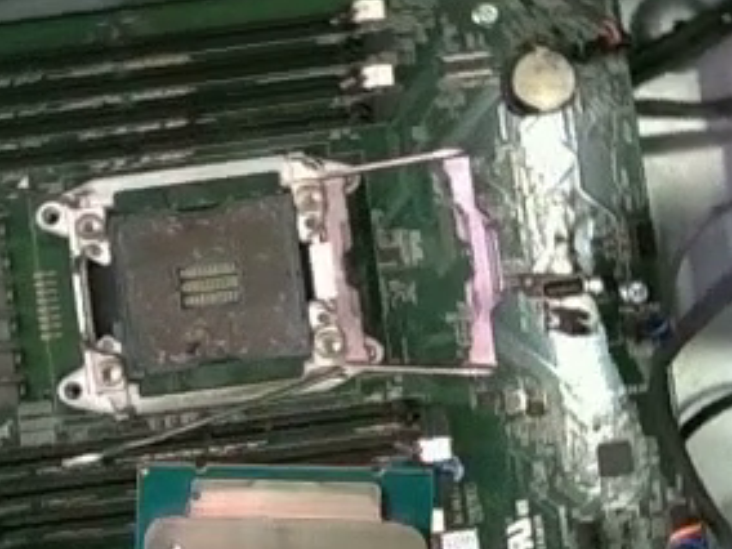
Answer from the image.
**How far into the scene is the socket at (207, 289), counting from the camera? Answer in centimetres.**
32.2 cm.

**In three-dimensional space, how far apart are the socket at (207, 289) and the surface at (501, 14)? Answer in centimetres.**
13.0 cm.

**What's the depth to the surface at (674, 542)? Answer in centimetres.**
33.0 cm.

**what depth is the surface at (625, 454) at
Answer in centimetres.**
34.4 cm.

